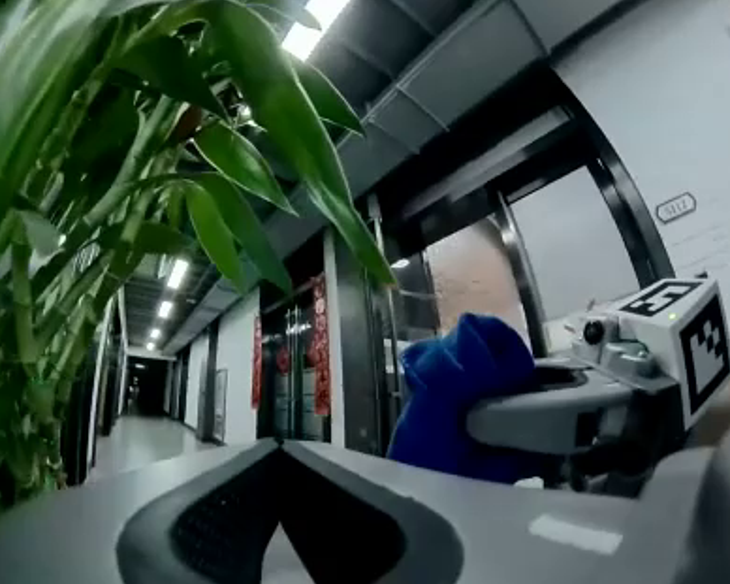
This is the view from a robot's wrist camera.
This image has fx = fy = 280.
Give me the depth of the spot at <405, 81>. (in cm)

The spot at <405, 81> has a depth from the camera of 178 cm.

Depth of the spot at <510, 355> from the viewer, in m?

Measured from the camera, the spot at <510, 355> is 0.18 m away.

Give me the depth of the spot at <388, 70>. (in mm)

The spot at <388, 70> is at a depth of 1977 mm.

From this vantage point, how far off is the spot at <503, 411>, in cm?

The camera is separated from the spot at <503, 411> by 16 cm.

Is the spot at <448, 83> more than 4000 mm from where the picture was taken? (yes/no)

no

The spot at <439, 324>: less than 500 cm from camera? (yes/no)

yes

